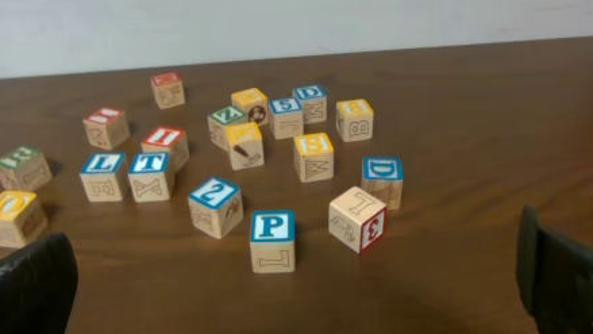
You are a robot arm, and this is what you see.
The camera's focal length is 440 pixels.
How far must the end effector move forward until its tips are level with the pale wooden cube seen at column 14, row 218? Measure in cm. 18.2 cm
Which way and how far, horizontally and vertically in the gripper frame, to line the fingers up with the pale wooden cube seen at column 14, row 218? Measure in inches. Left: 8.0 in / down: 5.1 in
